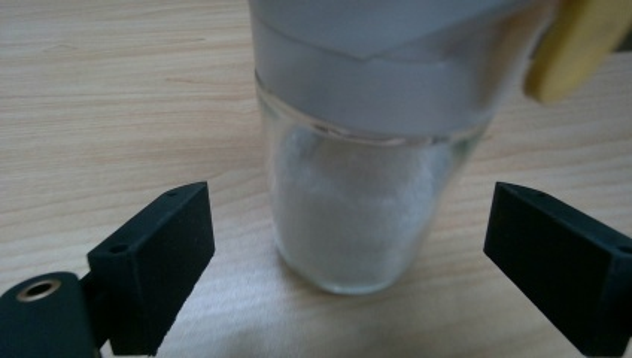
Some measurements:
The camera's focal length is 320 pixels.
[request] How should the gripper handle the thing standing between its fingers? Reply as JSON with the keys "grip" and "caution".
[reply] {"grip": "close evenly on both sides of the body with gentle, firm pressure", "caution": "keep it upright and avoid squeezing hard or knocking it, as it may break or spill"}
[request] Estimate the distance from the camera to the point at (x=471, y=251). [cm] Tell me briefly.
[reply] 19.1 centimeters, roughly.
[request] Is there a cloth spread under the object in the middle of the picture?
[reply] No, just a bare wood-grain surface.
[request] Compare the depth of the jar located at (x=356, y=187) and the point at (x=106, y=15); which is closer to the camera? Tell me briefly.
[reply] I'd say the jar located at (x=356, y=187).
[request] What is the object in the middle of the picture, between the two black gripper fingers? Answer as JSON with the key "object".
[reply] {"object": "clear glass jar with a grey top and white contents"}
